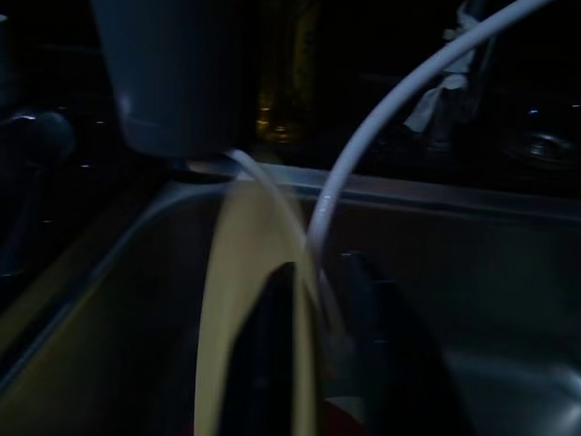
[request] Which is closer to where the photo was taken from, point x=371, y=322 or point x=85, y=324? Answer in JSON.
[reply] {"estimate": "point x=371, y=322"}
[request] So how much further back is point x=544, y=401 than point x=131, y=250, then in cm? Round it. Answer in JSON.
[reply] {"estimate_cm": 8}
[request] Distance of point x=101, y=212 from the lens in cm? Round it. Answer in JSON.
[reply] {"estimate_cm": 27}
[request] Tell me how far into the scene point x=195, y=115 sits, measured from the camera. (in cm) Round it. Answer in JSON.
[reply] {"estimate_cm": 30}
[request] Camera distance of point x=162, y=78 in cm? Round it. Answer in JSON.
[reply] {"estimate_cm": 28}
